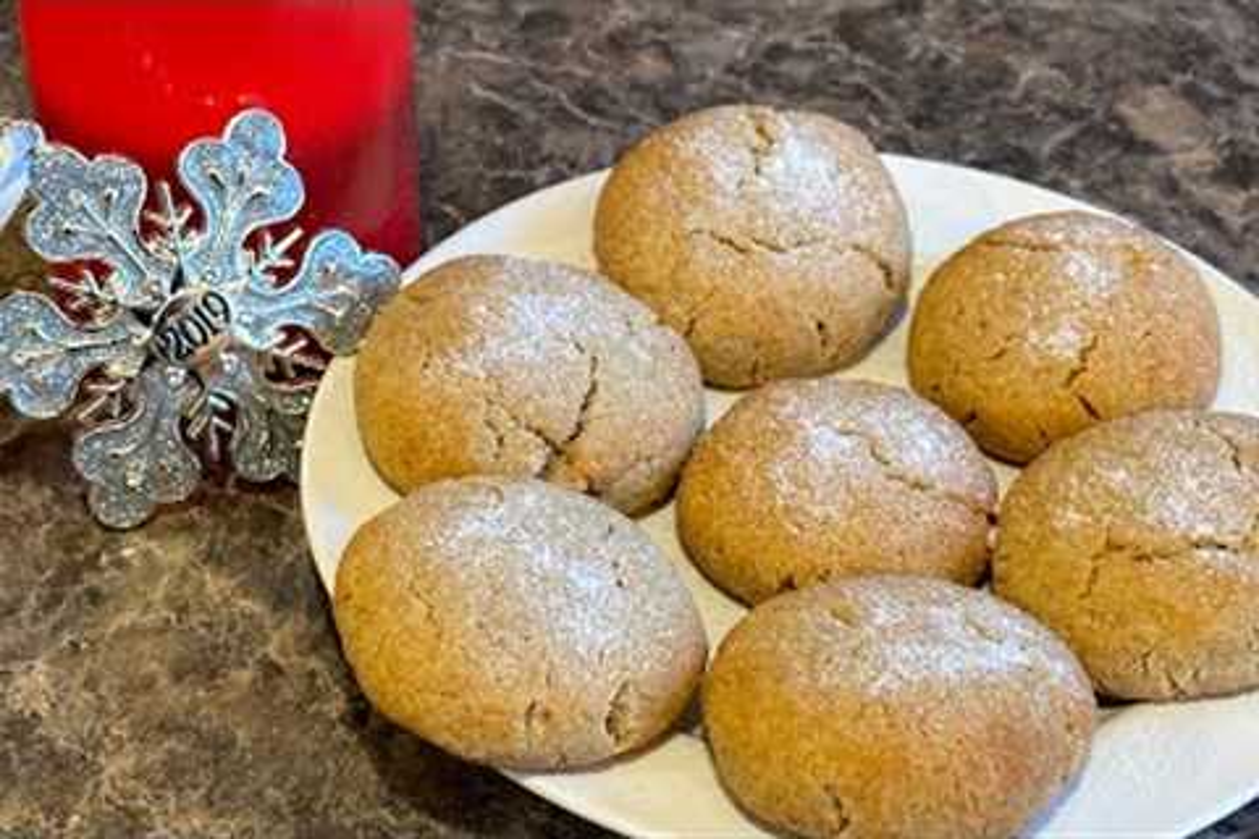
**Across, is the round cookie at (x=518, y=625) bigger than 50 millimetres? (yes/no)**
Yes.

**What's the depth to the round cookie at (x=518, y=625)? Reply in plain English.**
It's 514 millimetres away.

